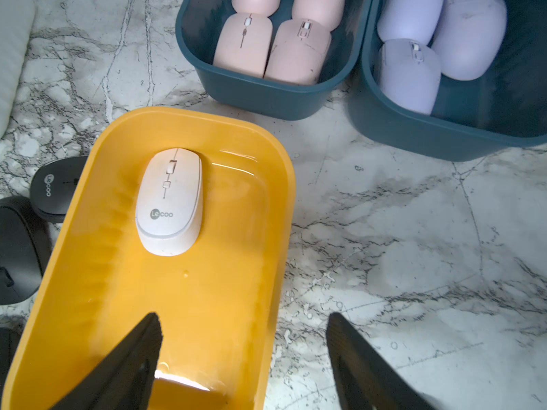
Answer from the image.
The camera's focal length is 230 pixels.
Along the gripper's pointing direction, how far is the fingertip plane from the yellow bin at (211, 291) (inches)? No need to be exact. Around 4 inches forward.
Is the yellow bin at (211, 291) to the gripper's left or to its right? From what I can see, left.
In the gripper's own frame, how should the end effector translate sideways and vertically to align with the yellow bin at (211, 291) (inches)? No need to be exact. It's 1 inch left and 3 inches down.
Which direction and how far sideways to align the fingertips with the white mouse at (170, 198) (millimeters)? I'd say 70 millimeters left.
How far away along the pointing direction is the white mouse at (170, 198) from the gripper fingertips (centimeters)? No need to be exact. Close to 12 centimeters.
